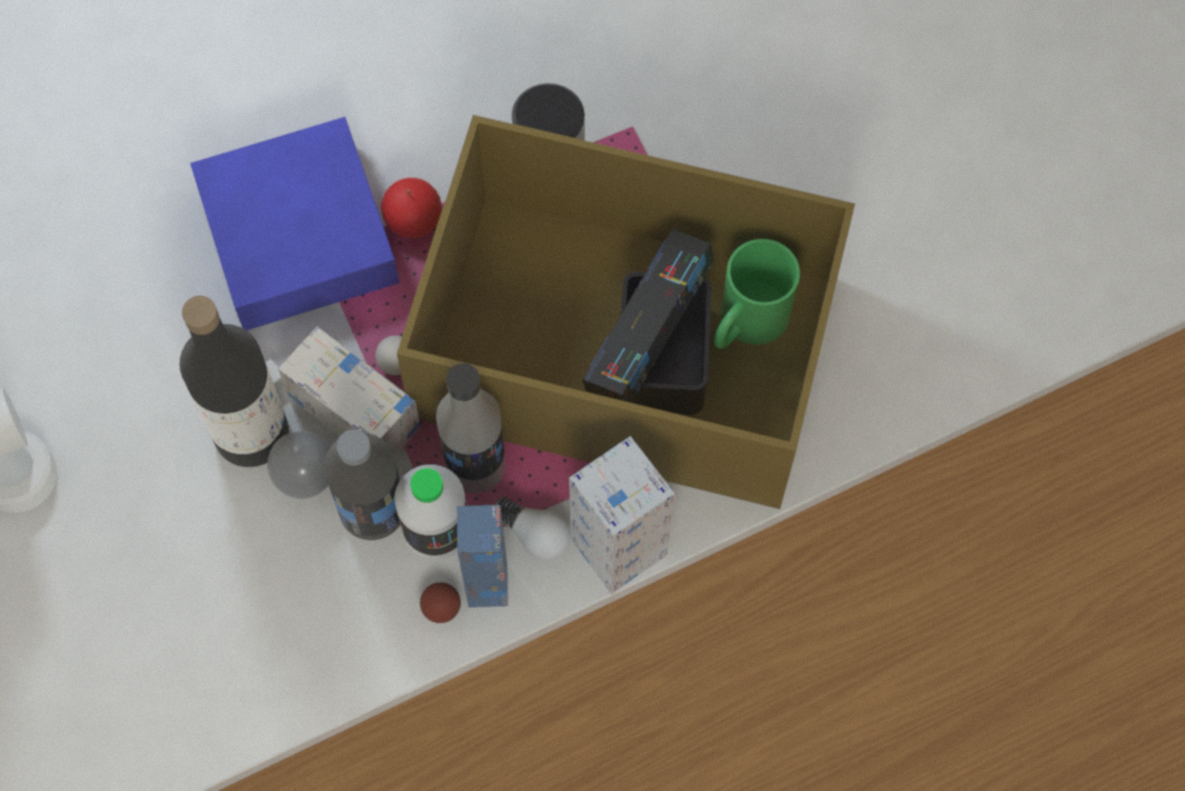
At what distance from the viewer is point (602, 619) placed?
9.232 ft

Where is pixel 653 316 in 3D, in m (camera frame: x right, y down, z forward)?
(0.059, -0.077, 2.022)

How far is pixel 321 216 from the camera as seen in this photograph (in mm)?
2115

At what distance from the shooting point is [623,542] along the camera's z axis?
1.898 meters

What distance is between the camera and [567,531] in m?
2.019

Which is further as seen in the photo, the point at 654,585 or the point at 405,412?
the point at 654,585

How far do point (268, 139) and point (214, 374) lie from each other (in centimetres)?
35.8

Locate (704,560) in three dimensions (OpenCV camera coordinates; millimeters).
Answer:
(153, 225, 2844)

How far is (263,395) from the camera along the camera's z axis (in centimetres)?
195.5

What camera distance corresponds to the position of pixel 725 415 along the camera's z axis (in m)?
2.097

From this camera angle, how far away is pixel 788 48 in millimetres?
2257

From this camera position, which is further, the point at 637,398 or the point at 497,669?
the point at 497,669

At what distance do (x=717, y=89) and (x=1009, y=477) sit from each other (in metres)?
0.902

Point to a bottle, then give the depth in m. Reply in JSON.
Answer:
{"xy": [230, 385], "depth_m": 1.899}

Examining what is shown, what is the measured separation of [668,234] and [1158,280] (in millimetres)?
519

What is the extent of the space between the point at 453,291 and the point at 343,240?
0.397 feet

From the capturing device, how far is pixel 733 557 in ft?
9.337

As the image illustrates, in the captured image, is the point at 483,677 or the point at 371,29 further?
the point at 483,677
